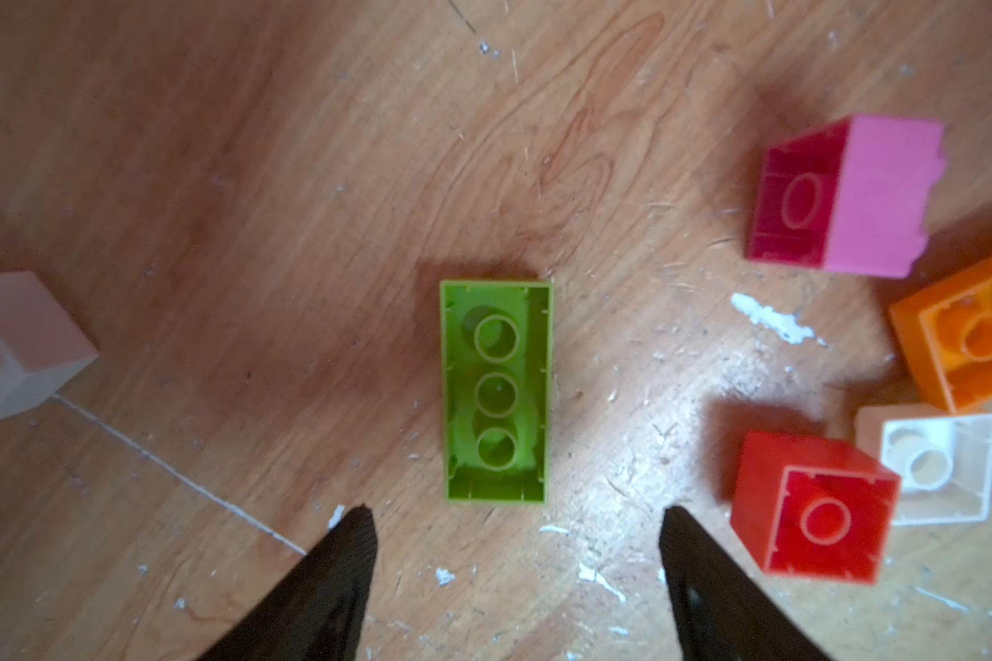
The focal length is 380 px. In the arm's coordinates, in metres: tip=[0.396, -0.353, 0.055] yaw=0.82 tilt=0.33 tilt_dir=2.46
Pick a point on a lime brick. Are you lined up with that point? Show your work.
Lime brick: pixel (496, 390)
Going straight down, the gripper lands at: (517, 473)
Offset right in the picture ≈ -0.006 m
Offset up in the picture ≈ 0.025 m
Picture right, in the arm's axes = (cos(yaw), sin(yaw)) = (cos(0.82), sin(0.82)) = (0.682, 0.731)
Picture up, in the arm's axes = (-sin(yaw), cos(yaw)) = (-0.731, 0.682)
Move = offset right × picture right + offset up × picture up = -0.006 × (0.682, 0.731) + 0.025 × (-0.731, 0.682) = (-0.022, 0.013) m
Goal = tip + move = (0.396, -0.353) + (-0.022, 0.013) = (0.374, -0.340) m
Length of the move = √((-0.022)² + 0.013²) = 0.026 m
Lined up (within 0.02 m)? 0.026 ≥ 0.02, so no
